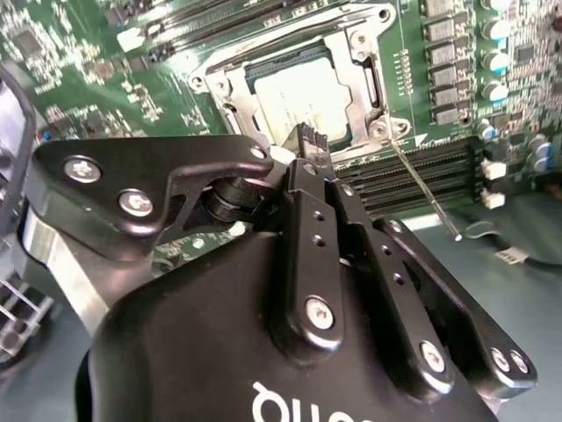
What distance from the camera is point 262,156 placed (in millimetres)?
119

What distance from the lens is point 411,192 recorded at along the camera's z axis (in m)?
0.210

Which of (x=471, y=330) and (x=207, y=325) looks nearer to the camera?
(x=207, y=325)

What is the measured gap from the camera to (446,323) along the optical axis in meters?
0.103

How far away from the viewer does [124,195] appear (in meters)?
0.074

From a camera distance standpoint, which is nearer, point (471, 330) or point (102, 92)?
point (471, 330)

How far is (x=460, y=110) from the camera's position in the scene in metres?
0.180

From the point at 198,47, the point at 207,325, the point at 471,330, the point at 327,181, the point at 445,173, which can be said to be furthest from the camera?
the point at 445,173

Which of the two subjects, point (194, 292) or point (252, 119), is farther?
point (252, 119)

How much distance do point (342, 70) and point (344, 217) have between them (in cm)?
8.5

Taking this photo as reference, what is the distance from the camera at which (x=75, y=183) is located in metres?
0.069

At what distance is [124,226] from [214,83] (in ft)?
0.411

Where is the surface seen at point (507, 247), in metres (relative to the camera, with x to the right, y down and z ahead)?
(0.123, 0.020, 0.185)

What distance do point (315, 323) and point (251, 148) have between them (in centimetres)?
7.0

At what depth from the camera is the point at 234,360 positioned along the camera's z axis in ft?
0.195

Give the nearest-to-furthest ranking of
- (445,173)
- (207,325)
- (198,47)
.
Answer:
(207,325), (198,47), (445,173)

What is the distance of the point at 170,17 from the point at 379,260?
0.471 feet

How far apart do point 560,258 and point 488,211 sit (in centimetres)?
4.7

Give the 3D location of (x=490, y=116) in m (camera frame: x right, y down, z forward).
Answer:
(0.111, -0.049, 0.181)

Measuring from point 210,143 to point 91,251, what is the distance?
4.9 cm

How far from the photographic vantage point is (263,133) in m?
0.188

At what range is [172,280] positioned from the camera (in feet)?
0.223

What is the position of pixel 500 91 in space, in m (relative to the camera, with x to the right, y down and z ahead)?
(0.106, -0.056, 0.165)
